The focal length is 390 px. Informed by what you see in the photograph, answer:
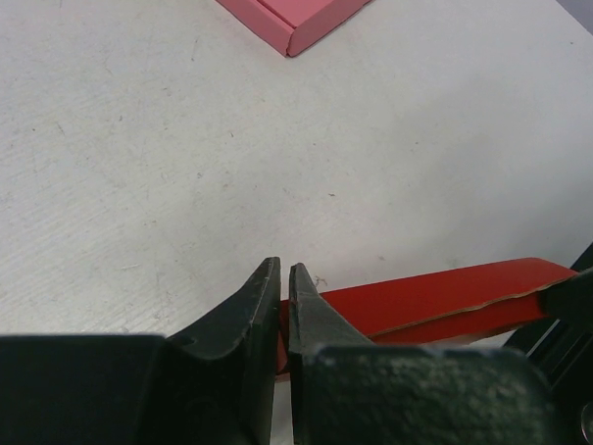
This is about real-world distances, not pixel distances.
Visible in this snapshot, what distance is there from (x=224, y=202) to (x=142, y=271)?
0.211 feet

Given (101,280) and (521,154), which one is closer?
(101,280)

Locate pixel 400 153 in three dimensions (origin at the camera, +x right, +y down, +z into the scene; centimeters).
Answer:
(7.8, -5.2, 28.9)

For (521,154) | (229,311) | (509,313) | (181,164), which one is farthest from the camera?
(521,154)

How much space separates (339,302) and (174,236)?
0.404 ft

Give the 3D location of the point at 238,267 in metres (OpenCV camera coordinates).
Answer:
(-0.035, 0.027, 0.232)

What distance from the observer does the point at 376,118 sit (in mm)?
297

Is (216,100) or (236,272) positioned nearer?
(236,272)

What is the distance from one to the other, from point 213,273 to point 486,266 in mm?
145

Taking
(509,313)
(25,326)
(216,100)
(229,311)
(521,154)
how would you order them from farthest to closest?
(521,154) > (216,100) > (25,326) > (509,313) > (229,311)

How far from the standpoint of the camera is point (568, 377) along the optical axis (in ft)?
0.80

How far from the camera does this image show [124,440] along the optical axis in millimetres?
31

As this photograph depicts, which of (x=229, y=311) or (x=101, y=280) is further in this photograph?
(x=101, y=280)

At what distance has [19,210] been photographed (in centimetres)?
21.6

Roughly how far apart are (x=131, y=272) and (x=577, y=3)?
562 millimetres

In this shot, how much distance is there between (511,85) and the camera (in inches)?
13.60

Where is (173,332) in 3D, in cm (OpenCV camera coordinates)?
(-6.7, 6.0, 21.0)

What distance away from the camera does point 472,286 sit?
6.24 inches

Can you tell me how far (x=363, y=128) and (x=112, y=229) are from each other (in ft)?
0.61

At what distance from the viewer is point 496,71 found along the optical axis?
34.8cm

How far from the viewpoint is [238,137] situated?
26.4cm

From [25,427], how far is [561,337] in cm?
31.2

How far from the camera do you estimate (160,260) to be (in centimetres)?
22.3
